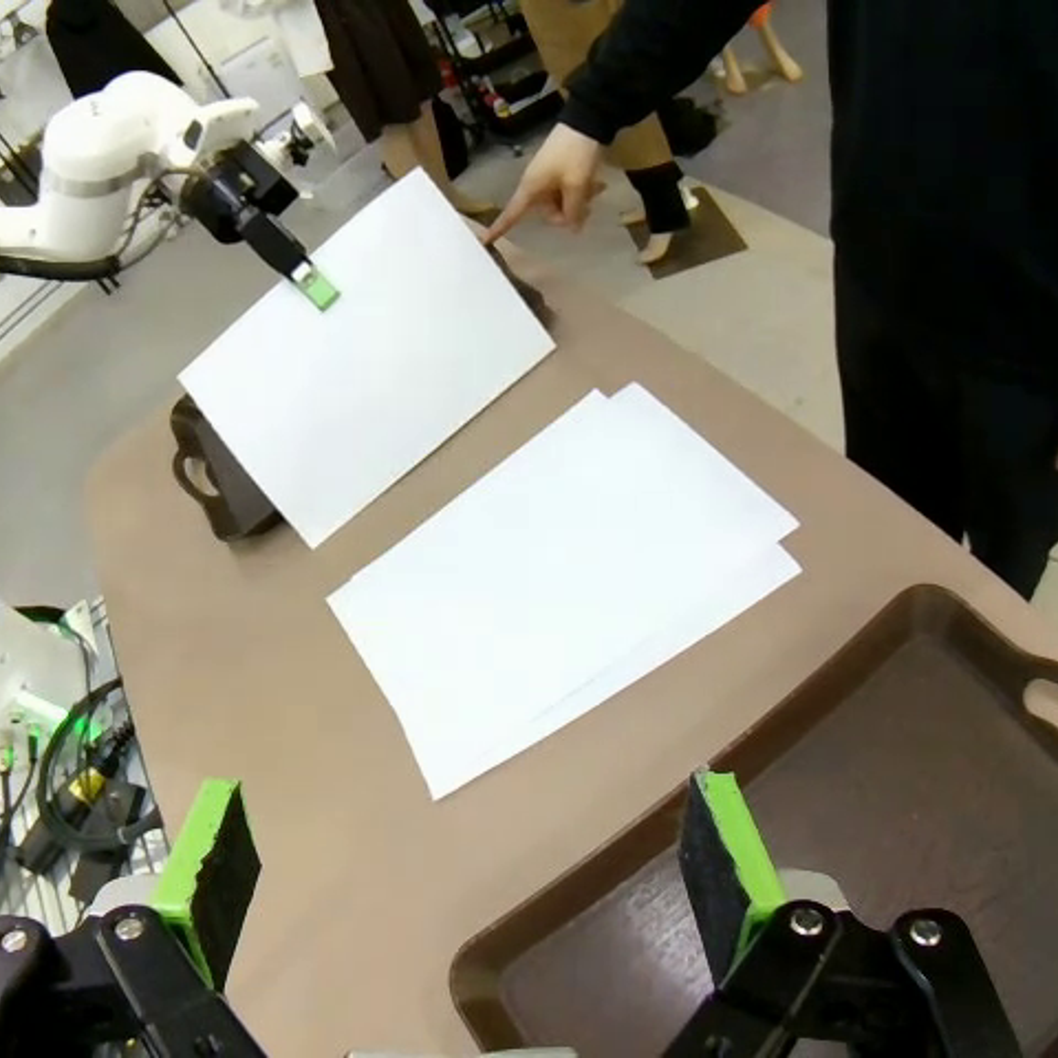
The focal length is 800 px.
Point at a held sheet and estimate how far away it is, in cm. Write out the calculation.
Position in the image: (373, 364)
Endpoints: (240, 462), (488, 256)
Span in pixels = sqrt((488 - 240)^2 + (462 - 256)^2) = 322 px
Physical span: about 29.3 cm
Depth = focal length * physical span / span in pixels = 800 * 29.3 / 322 = 72.8 cm
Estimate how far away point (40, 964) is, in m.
0.081
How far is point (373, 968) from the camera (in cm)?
47.4
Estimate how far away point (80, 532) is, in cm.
265.0
